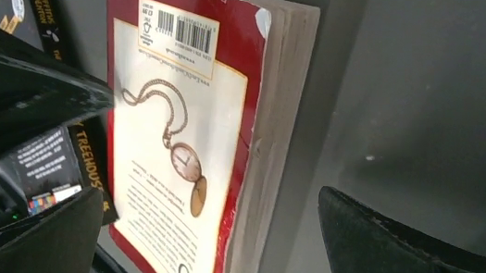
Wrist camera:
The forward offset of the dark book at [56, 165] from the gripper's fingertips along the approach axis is 9.5 centimetres.
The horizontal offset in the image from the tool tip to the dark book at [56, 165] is 12.8 centimetres left.
